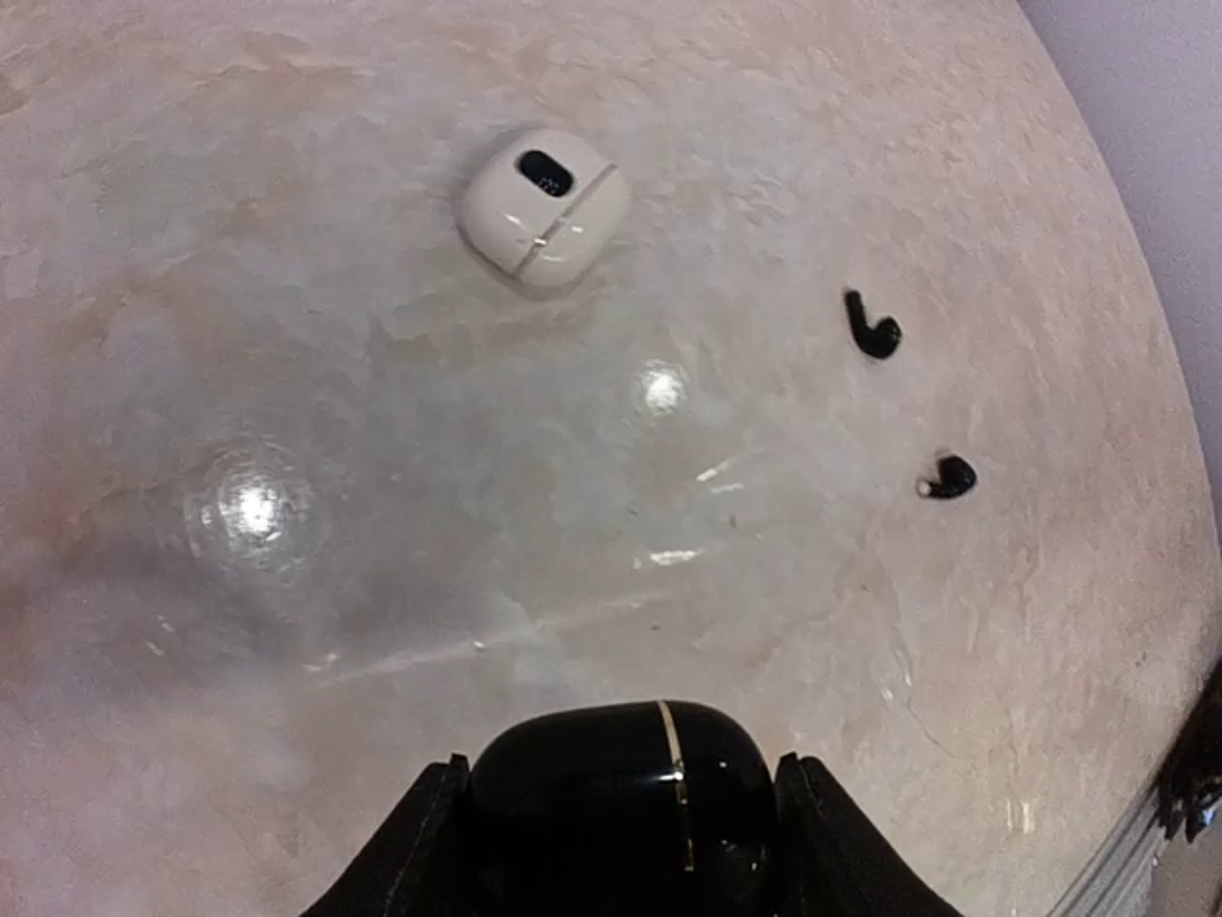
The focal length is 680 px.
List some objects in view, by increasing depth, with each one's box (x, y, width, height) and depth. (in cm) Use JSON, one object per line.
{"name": "white earbud case", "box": [458, 128, 172, 160], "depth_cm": 18.9}
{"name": "black wireless earbud", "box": [844, 288, 59, 71], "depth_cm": 25.9}
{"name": "black wireless earbud", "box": [916, 455, 62, 46], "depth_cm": 26.9}

